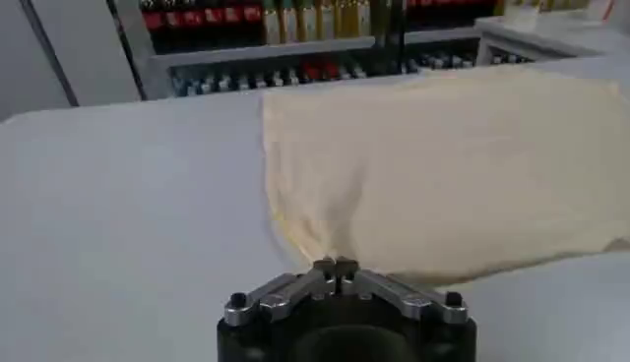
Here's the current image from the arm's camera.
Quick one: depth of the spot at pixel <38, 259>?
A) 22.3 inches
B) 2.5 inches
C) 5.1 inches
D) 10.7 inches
D
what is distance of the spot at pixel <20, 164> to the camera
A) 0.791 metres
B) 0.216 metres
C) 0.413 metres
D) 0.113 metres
C
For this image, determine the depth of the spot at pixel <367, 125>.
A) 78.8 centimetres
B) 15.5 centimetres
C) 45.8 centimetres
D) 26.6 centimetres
C
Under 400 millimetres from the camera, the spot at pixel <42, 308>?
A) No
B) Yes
B
